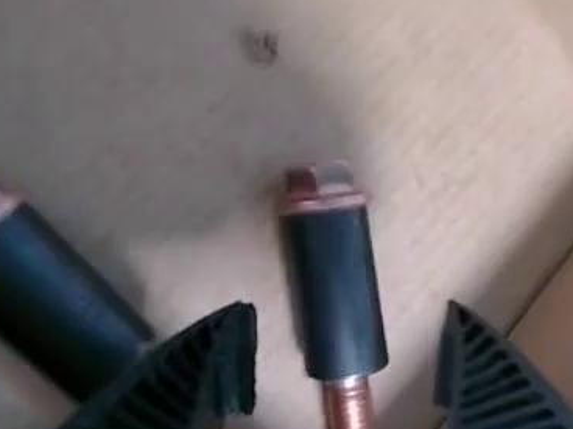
Guess how far point (355,314) is from the lens.
A: 12.3 in B: 23.4 in C: 44.2 in D: 6.5 in
D
the depth at point (363,165)?
A: 7.1 in B: 4.4 in
A
How far is point (355,314) from point (70,83)?
A: 3.3 in B: 15.0 in C: 7.0 in
A
How much distance separates the camera from point (86,386)?
A: 1.3 in B: 5.5 in C: 2.1 in D: 3.4 in
B
Please compare point (365,118) and point (70,83) and say which is nearer to the camera.
A: point (365,118) B: point (70,83)
B
Could you check if point (522,153) is closer to the camera than 19 in?
A: No B: Yes
B
Does the gap between the lens and point (338,38) exceed 5.5 in?
A: Yes B: No
A
